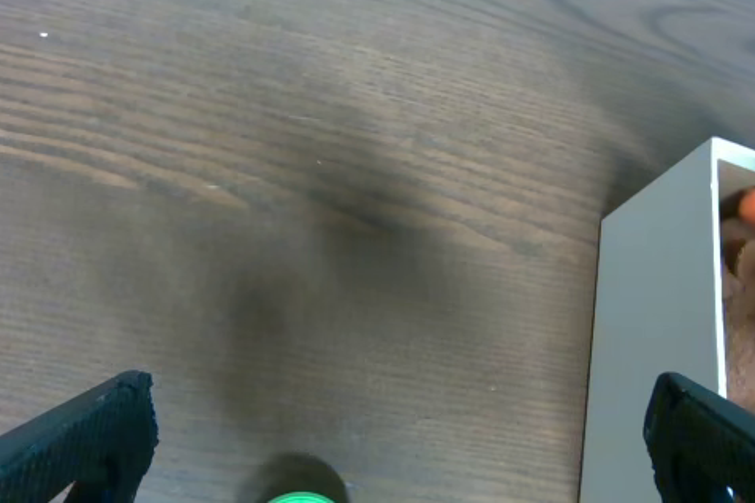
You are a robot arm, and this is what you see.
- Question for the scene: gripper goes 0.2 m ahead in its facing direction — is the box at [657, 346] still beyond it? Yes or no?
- No
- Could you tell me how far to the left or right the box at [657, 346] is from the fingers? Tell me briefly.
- Best guess: 0.124 m to the right.
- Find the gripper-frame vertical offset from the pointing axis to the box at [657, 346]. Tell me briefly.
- It's 0.088 m down in the gripper's frame.
